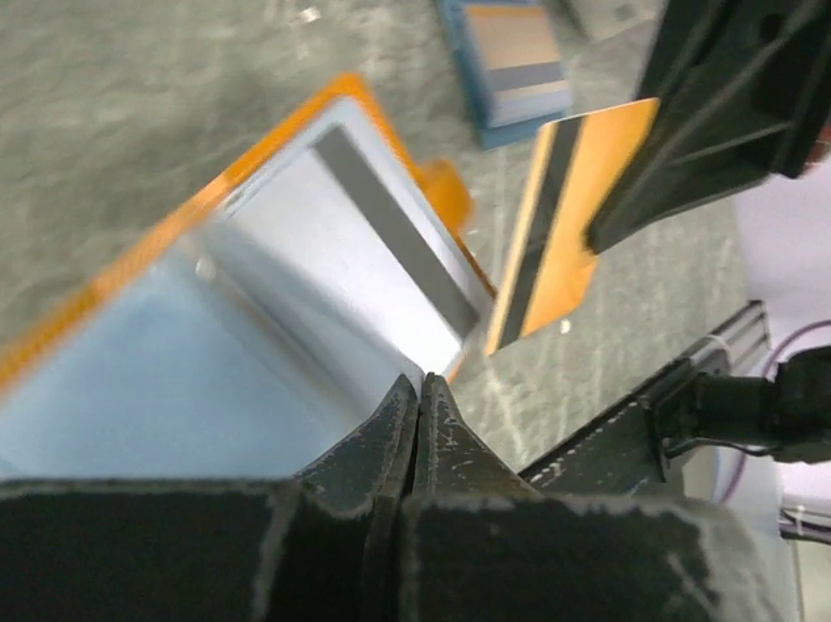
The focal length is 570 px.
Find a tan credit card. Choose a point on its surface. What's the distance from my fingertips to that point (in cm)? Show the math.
Where the fingertips would meet: pixel (425, 385), depth ≈ 14.9 cm
Tan credit card: pixel (587, 145), depth ≈ 16.6 cm
Forward = object depth - fingertip depth = 16.6 - 14.9 = 1.7 cm
Right of the fingertips ≈ 4.7 cm
Down from the fingertips ≈ -6.8 cm
Total distance = sqrt(forward^2 + right^2 + down^2) = sqrt(1.7^2 + 4.7^2 + (-6.8)^2) = 8.4 cm
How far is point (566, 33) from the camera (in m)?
0.414
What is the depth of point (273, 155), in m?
0.149
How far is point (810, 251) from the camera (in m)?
0.697
